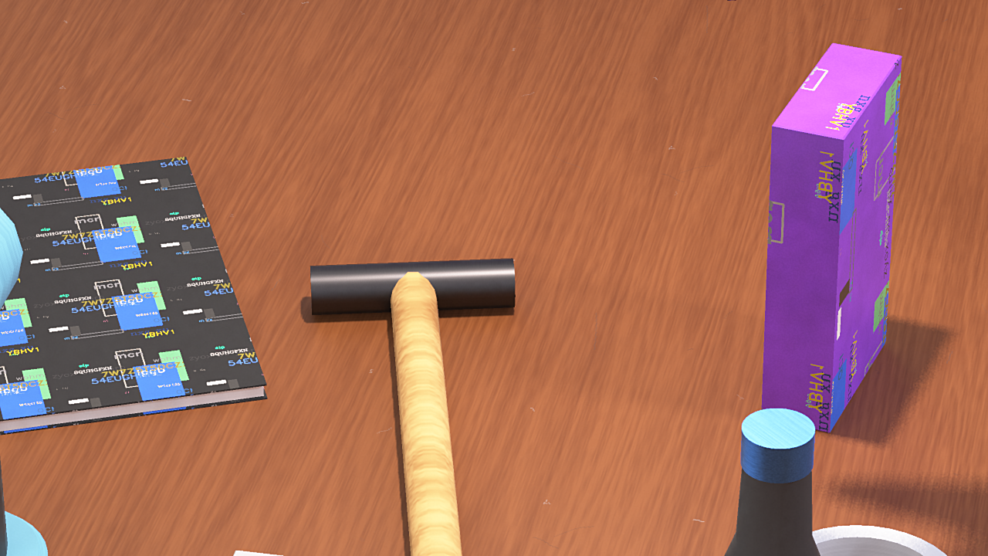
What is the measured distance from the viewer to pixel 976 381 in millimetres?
2037

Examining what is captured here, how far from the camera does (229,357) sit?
6.704 ft

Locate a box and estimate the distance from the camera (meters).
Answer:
(830, 232), 1.935 meters

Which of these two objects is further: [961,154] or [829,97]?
[961,154]

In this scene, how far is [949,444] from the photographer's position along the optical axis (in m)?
1.986

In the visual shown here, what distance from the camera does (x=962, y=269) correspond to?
2.135m

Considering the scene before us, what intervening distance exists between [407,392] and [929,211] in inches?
14.40

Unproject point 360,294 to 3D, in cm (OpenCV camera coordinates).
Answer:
(-7.2, 0.9, 208.2)

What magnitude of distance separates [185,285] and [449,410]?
183 mm

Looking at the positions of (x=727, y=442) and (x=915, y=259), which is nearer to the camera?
(x=727, y=442)

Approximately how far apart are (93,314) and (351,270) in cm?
14.1

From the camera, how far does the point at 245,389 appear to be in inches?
79.60

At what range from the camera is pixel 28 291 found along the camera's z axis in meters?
2.101

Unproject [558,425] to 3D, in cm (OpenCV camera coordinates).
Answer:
(3.3, 7.6, 200.3)

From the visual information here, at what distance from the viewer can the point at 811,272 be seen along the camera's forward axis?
1951mm

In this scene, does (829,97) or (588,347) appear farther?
(588,347)

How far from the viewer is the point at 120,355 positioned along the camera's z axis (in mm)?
2045

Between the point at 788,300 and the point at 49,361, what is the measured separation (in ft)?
1.289
